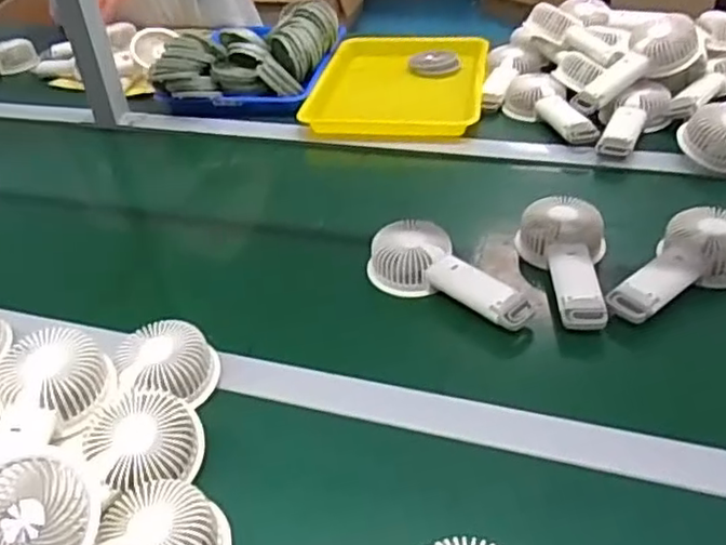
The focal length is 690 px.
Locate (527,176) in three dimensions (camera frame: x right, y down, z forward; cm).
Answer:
(21.8, -12.7, 91.6)

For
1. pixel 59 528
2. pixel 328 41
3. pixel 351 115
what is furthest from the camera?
pixel 328 41

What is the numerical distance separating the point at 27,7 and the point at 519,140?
0.971 meters

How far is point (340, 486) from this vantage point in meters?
0.542

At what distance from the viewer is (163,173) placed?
42.79 inches

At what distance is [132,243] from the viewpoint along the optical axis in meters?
1.129

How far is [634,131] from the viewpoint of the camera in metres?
0.831

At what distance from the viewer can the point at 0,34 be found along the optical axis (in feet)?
4.134

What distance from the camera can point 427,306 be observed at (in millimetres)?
690

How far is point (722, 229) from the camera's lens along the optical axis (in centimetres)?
66.1

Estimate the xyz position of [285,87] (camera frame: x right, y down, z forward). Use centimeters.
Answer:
(-11.3, -27.0, 99.4)

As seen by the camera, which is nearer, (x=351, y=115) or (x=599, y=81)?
(x=599, y=81)

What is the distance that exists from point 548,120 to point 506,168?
0.081 m

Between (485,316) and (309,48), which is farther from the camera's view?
(309,48)

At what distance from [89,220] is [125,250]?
7.6 centimetres

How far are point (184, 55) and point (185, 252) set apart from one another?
321mm

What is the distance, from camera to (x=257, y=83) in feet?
3.301

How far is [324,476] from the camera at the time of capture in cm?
54.6

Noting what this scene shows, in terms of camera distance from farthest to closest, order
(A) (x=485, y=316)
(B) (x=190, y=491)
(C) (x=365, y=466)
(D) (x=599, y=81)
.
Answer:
1. (D) (x=599, y=81)
2. (A) (x=485, y=316)
3. (C) (x=365, y=466)
4. (B) (x=190, y=491)

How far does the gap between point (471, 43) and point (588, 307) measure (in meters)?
0.602

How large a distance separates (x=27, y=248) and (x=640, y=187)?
2.914ft

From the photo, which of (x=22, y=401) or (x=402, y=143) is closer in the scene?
(x=22, y=401)

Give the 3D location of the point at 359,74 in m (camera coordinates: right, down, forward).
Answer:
(-0.006, -0.311, 1.072)
